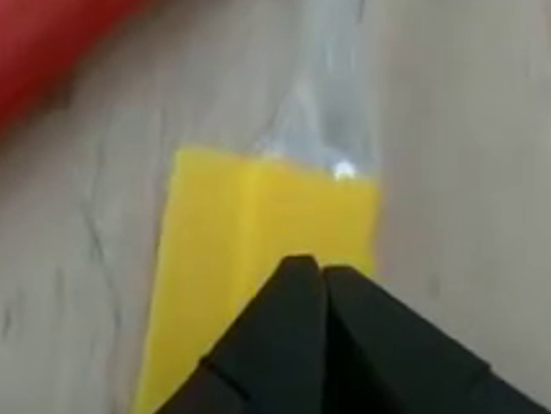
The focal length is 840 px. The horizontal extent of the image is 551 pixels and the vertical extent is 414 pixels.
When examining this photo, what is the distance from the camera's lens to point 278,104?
14.3 cm

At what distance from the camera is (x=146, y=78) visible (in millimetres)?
140

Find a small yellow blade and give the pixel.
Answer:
(259,226)

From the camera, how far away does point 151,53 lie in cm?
14.2

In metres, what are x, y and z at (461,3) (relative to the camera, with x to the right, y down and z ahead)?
(0.035, -0.039, 0.160)

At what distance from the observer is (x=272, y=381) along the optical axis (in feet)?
0.240

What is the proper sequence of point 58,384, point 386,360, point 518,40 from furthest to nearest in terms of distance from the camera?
point 518,40 → point 58,384 → point 386,360

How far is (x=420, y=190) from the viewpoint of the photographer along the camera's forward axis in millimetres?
143

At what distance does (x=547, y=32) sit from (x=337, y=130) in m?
0.050

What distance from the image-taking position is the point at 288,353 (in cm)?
7.9

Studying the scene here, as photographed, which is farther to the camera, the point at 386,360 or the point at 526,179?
the point at 526,179

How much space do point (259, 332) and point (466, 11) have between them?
9.7 centimetres

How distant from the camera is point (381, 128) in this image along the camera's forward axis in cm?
14.6

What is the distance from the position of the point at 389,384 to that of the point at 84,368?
0.061 metres

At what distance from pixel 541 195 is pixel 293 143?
0.045 m

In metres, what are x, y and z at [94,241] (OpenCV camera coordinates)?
(-0.028, 0.005, 0.128)

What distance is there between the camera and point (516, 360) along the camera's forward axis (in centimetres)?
13.6
